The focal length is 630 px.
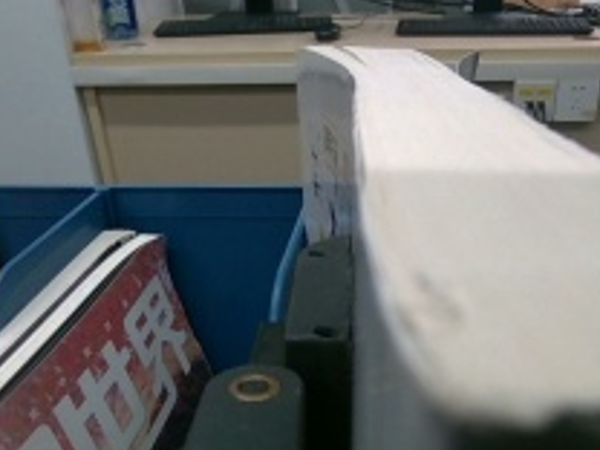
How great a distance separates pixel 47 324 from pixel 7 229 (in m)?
0.091

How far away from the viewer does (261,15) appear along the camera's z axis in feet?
5.438

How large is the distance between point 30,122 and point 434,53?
2.909ft

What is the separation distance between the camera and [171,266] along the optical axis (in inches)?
10.13

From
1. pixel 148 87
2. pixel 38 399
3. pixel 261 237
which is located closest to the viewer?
pixel 38 399

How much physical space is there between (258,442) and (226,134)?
1352 millimetres

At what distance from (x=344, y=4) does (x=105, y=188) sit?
1.686 meters

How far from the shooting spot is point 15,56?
137.0cm

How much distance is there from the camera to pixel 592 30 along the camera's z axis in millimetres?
1324

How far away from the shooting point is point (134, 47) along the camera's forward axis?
4.625 ft

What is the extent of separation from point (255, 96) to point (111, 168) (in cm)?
39.1

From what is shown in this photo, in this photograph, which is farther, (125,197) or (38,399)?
(125,197)

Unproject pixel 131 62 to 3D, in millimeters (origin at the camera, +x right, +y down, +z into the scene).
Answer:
(-349, -339, 1349)

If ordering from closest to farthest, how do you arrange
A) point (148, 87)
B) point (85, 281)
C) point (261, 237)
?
point (85, 281)
point (261, 237)
point (148, 87)

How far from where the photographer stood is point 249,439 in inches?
2.75

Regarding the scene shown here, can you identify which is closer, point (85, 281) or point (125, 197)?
point (85, 281)

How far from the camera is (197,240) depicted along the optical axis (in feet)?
0.827

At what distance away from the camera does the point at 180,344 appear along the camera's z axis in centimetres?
24.7

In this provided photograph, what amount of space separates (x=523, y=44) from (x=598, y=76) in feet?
0.531

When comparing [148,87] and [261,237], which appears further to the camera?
[148,87]

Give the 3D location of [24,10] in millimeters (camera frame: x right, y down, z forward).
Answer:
(-555, -435, 1328)

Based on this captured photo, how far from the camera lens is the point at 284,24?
150.2 centimetres

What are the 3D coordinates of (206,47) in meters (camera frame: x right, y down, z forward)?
(-0.200, -0.383, 1.390)
